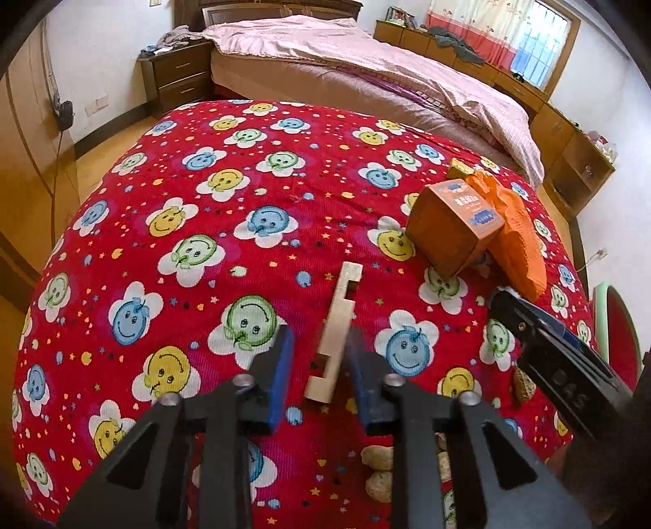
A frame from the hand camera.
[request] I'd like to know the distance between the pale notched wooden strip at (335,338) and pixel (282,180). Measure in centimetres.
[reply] Approximately 13.1 centimetres.
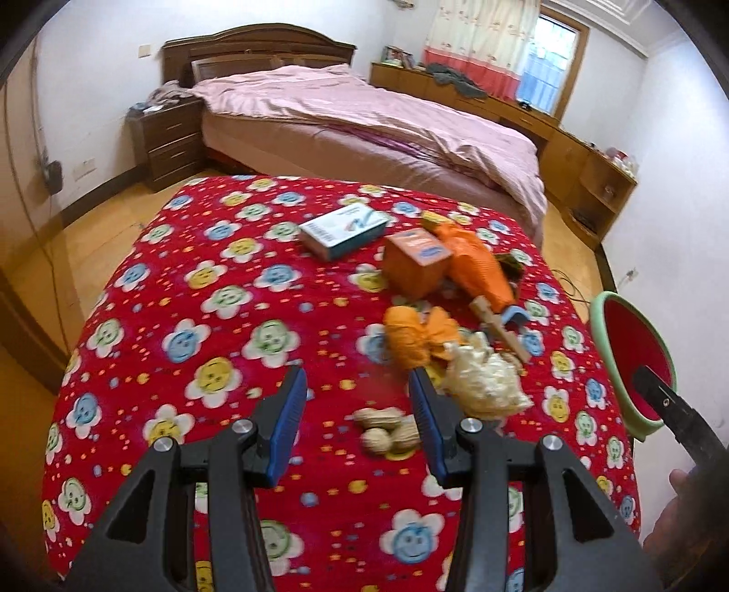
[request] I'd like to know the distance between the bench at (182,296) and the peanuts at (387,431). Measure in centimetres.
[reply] Approximately 20.6 centimetres.
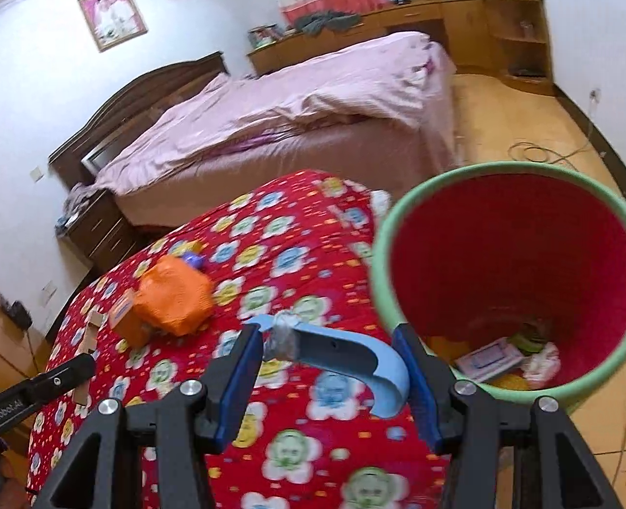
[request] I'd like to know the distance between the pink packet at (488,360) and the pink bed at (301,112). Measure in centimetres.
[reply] Approximately 83.2 centimetres.
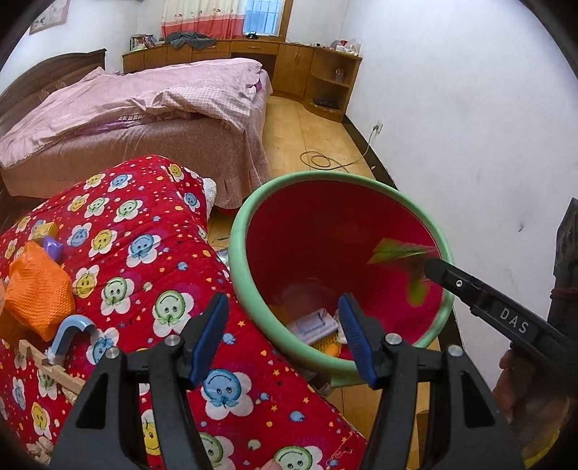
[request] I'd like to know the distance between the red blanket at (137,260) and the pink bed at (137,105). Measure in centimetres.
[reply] Approximately 78.5 centimetres.
